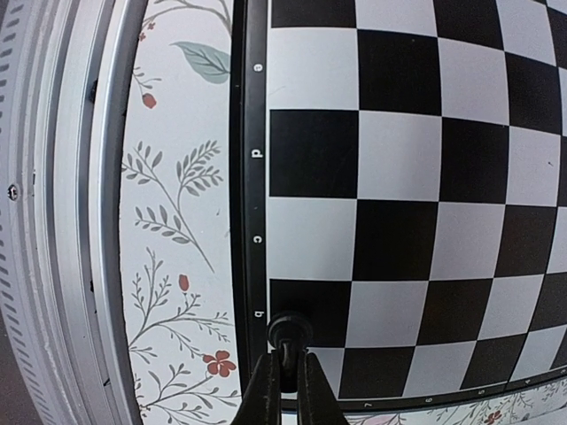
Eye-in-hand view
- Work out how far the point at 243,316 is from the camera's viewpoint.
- The point at 243,316 sits 12 centimeters from the camera.
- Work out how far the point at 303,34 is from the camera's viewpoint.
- The point at 303,34 sits 10 centimeters from the camera.
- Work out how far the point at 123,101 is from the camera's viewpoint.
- The point at 123,101 sits 13 centimeters from the camera.
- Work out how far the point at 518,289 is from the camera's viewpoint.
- The point at 518,289 sits 10 centimeters from the camera.
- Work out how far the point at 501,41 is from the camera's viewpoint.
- The point at 501,41 sits 9 centimeters from the camera.
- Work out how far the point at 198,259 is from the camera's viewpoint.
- The point at 198,259 sits 13 centimeters from the camera.
